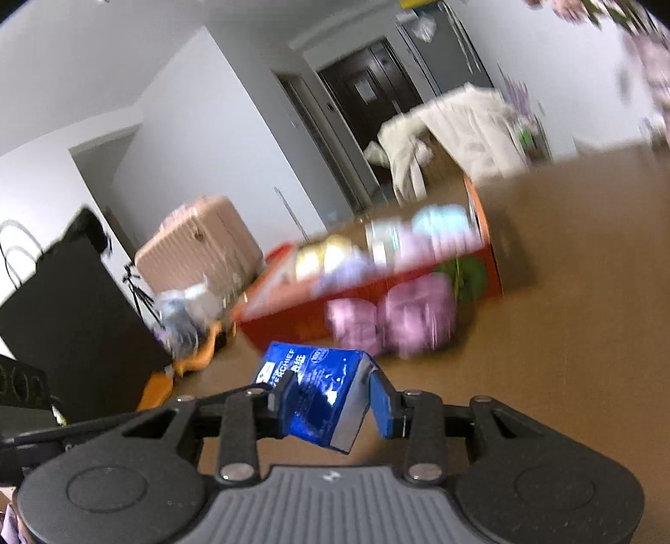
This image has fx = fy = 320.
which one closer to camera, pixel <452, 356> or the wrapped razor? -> No wrapped razor in view, so I can't say.
